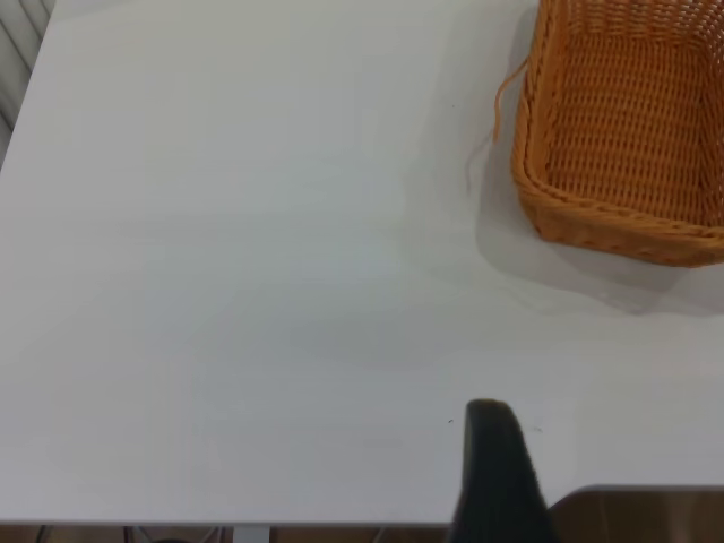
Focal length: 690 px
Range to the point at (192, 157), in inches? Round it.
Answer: 23in.
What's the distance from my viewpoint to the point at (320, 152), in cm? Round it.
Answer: 59cm.
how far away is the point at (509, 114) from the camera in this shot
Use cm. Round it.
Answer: 62cm.
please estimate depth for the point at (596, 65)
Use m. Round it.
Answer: 0.64m.
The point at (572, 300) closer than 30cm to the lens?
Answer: No.
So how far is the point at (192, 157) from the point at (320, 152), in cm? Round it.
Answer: 11cm.
